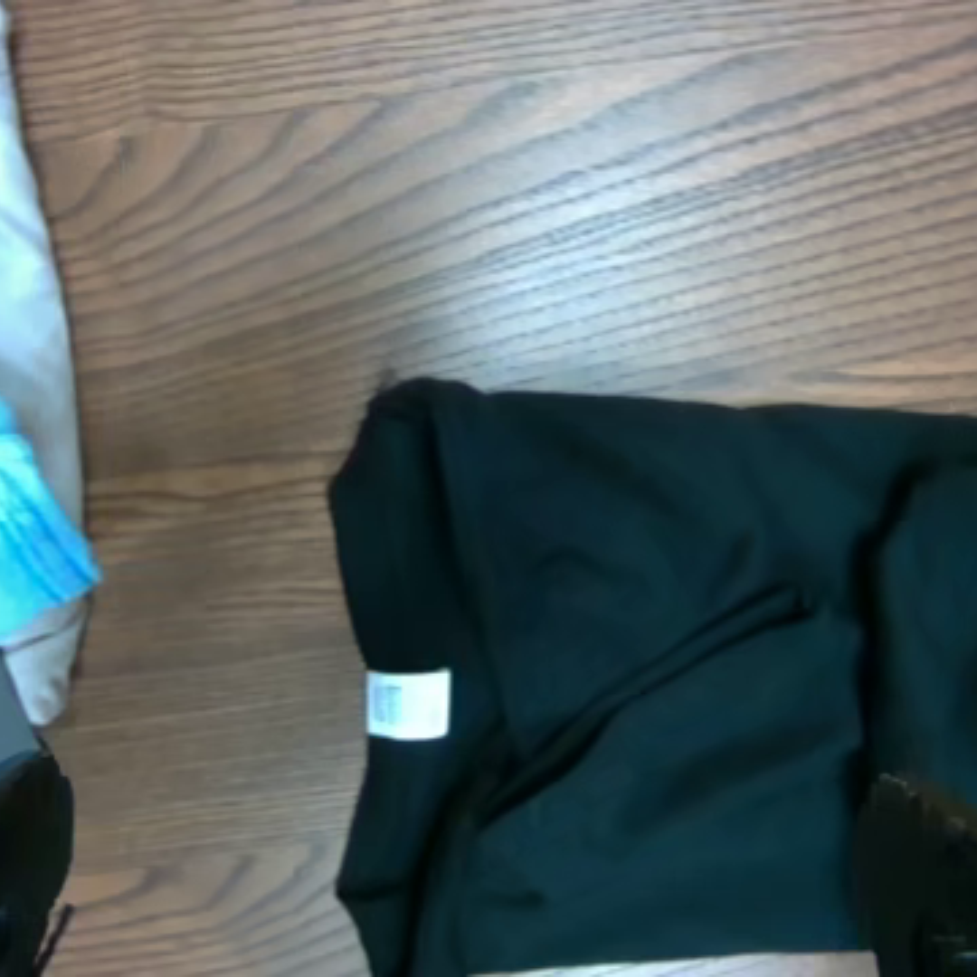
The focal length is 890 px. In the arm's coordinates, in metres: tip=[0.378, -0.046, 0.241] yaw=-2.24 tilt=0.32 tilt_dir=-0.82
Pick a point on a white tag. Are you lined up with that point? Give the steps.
White tag: pixel (403, 696)
Going straight down, the gripper lands at: (435, 492)
Gap right in the image ≈ -0.012 m
Gap up in the image ≈ -0.081 m
Image right, in the arm's axes = (cos(yaw), sin(yaw)) = (cos(-2.24), sin(-2.24)) = (-0.620, -0.784)
Image up, in the arm's axes = (-sin(yaw), cos(yaw)) = (0.784, -0.620)
Move = gap right × image right + gap up × image up = -0.012 × (-0.620, -0.784) + (-0.081) × (0.784, -0.620) = (-0.056, 0.060) m
Target = tip + move = (0.378, -0.046) + (-0.056, 0.060) = (0.322, 0.014) m
Distance to move = √((-0.056)² + 0.060²) = 0.082 m
Lined up (within 0.02 m)? 0.082 ≥ 0.02, so no
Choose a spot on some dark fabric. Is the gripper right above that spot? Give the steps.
Dark fabric: pixel (753, 606)
Going straight down, the gripper lands at: (435, 492)
Gap right in the image ≈ 0.122 m
Gap up in the image ≈ -0.043 m
Image right, in the arm's axes = (cos(yaw), sin(yaw)) = (cos(-2.24), sin(-2.24)) = (-0.620, -0.784)
Image up, in the arm's axes = (-sin(yaw), cos(yaw)) = (0.784, -0.620)
Move = gap right × image right + gap up × image up = 0.122 × (-0.620, -0.784) + (-0.043) × (0.784, -0.620) = (-0.109, -0.069) m
Target = tip + move = (0.378, -0.046) + (-0.109, -0.069) = (0.269, -0.115) m
Distance to move = √((-0.109)² + (-0.069)²) = 0.129 m
Lined up (within 0.02 m)? 0.129 ≥ 0.02, so no
